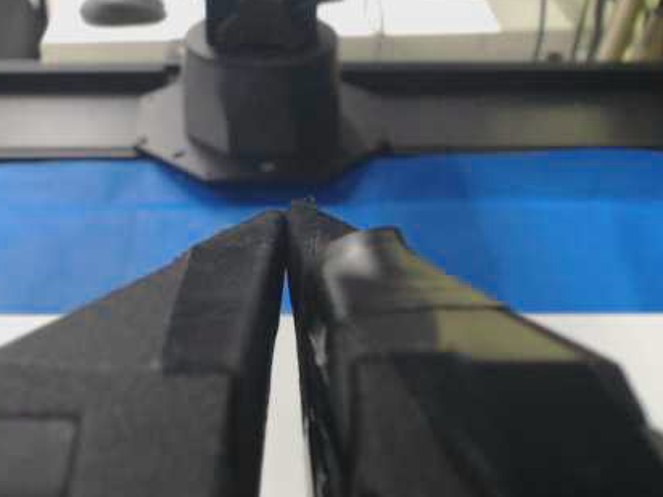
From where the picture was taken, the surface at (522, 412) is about 8.2cm away.
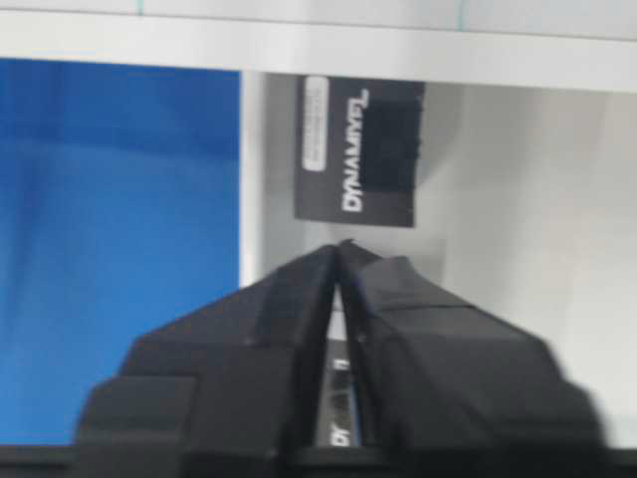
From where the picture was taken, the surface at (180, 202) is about 31.1cm away.
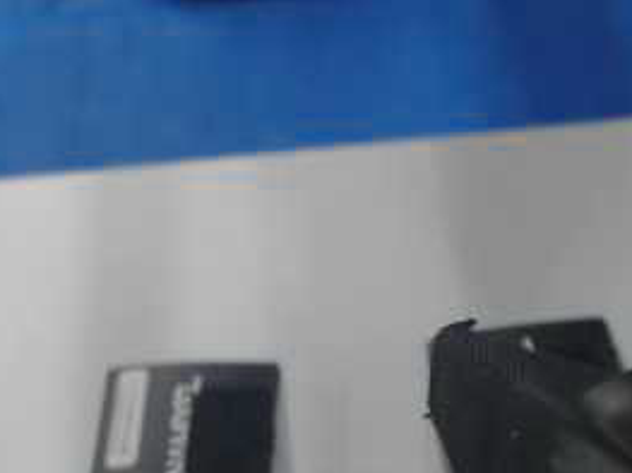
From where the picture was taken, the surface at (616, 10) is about 77.0cm away.
